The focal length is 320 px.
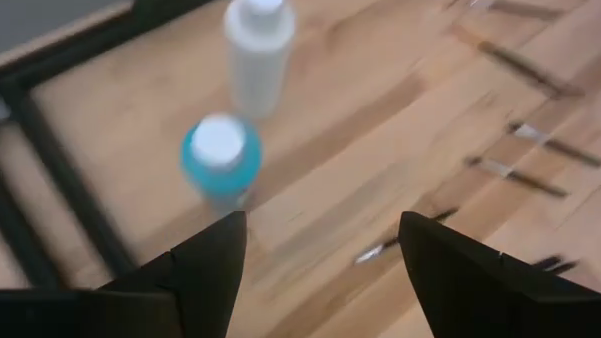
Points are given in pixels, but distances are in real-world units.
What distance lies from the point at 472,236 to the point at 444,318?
0.321 metres

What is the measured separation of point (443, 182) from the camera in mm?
368

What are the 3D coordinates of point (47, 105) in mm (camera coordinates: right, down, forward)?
(-250, -63, 316)

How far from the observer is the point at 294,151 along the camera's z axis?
0.347 metres

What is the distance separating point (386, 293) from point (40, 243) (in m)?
0.325

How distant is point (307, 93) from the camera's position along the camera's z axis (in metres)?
0.364

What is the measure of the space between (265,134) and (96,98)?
0.174m

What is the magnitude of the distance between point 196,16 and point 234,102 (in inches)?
4.45

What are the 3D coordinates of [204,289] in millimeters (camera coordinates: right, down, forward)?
(-20, 25, 68)

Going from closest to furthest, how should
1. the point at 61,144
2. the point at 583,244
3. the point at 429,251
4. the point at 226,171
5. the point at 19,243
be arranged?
the point at 429,251 < the point at 226,171 < the point at 19,243 < the point at 61,144 < the point at 583,244

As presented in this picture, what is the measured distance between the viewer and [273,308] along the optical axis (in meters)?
0.310

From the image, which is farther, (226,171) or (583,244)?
(583,244)

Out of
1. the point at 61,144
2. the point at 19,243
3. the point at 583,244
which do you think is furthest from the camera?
the point at 583,244

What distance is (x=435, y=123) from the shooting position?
382 millimetres

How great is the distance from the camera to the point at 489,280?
65 millimetres

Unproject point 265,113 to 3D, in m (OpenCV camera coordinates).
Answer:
(-0.037, -0.058, 0.339)

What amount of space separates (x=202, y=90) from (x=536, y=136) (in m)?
0.405

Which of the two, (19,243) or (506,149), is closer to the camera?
(19,243)

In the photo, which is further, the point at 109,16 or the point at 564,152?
the point at 564,152

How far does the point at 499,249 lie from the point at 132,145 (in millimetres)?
409

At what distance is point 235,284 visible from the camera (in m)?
0.091

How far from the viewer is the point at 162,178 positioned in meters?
0.319

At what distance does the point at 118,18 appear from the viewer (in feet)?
1.076
